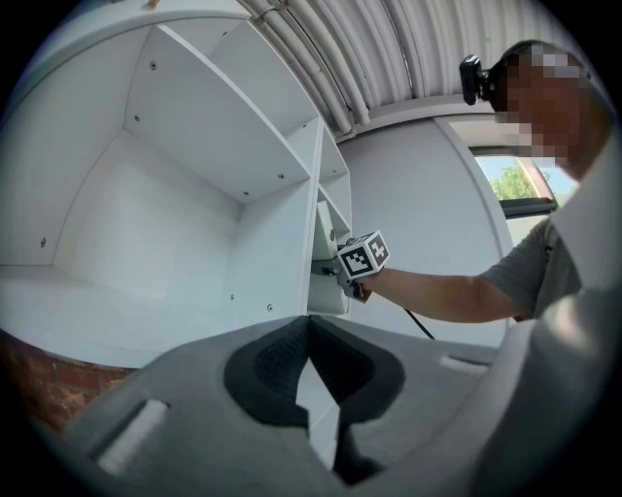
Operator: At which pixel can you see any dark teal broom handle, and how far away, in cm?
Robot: Not in the image
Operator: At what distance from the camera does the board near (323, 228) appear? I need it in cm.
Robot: 33.8
